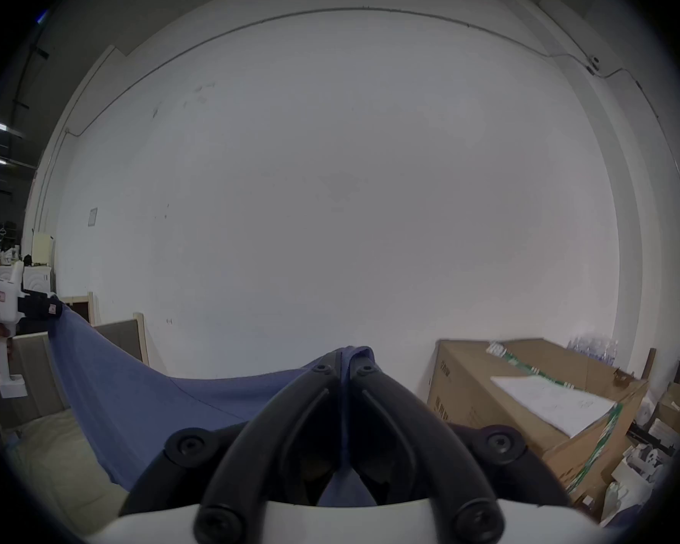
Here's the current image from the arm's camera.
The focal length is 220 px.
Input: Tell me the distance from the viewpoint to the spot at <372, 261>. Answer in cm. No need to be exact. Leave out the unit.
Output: 77
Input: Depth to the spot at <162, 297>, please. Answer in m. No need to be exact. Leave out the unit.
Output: 0.89
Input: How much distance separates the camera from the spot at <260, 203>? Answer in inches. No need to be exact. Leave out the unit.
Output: 32
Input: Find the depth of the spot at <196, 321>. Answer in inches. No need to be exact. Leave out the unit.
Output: 34
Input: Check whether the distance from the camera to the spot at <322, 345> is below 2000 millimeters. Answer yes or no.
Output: Yes.
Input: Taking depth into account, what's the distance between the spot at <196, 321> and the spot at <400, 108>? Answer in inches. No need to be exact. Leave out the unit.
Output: 53
